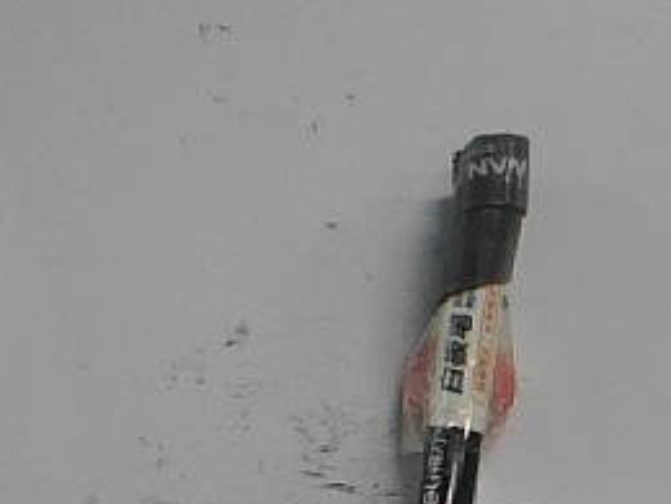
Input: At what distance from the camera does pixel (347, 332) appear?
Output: 13.8 in
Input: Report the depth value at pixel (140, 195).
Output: 14.3 in
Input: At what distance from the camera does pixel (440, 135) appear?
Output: 14.4 in
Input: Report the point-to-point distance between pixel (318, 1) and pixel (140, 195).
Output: 3.1 in
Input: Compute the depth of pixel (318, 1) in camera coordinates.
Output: 14.8 in
